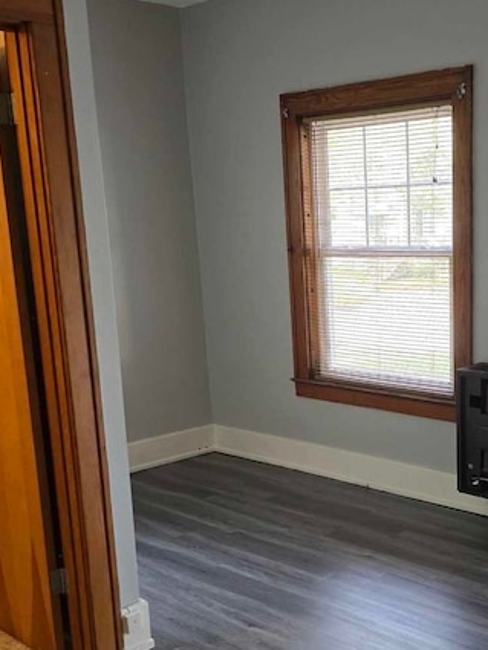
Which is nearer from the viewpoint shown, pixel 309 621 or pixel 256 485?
pixel 309 621

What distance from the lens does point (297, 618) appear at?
3.17 m

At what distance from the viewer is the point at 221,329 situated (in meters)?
5.58

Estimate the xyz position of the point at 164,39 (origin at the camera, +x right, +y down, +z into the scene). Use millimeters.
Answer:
(-449, -1661, 5387)

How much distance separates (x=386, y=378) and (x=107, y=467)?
2.15m

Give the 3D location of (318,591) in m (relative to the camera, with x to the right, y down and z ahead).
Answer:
(0.30, 1.07, 3.40)

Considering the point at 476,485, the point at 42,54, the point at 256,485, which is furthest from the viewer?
the point at 256,485

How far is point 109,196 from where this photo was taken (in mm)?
5163

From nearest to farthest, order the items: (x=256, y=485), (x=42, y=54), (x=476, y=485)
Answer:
(x=42, y=54)
(x=476, y=485)
(x=256, y=485)

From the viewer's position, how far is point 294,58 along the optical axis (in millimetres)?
4827

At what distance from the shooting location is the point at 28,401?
114 inches

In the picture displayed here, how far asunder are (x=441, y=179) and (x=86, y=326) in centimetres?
216

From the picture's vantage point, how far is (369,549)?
3.80 m

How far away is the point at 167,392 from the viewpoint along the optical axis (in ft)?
18.0

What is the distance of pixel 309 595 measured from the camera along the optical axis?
336 cm

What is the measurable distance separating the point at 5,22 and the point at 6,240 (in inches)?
24.7

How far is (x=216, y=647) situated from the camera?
300cm

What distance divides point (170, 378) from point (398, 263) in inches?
67.8

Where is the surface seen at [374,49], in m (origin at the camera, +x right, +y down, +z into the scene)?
(0.65, -1.35, 4.42)

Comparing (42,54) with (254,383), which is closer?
(42,54)

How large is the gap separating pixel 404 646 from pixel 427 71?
8.78 feet

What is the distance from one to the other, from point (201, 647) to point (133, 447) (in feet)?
7.65

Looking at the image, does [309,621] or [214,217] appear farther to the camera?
[214,217]
